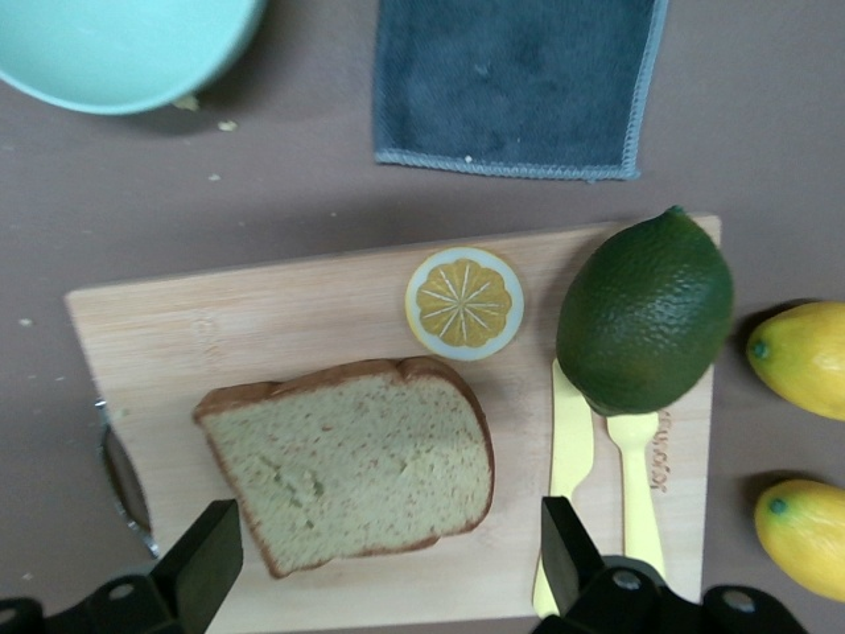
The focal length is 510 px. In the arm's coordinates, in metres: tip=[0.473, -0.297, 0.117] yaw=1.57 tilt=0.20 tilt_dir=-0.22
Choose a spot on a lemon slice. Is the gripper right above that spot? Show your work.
Lemon slice: at (465, 300)
Spot straight below the gripper: (409, 380)
Gap right in the picture ≈ 0.028 m
Gap up in the picture ≈ 0.037 m
Picture right, in the arm's axes = (cos(yaw), sin(yaw)) = (cos(1.57), sin(1.57)) = (0.001, 1.000)
Picture up, in the arm's axes = (-sin(yaw), cos(yaw)) = (-1.000, 0.001)
Move = gap right × picture right + gap up × picture up = 0.028 × (0.001, 1.000) + 0.037 × (-1.000, 0.001) = (-0.037, 0.028) m
Target = tip + move = (0.473, -0.297) + (-0.037, 0.028) = (0.436, -0.269) m
Length of the move = √((-0.037)² + 0.028²) = 0.046 m
Lined up (within 0.02 m)? 0.046 ≥ 0.02, so no
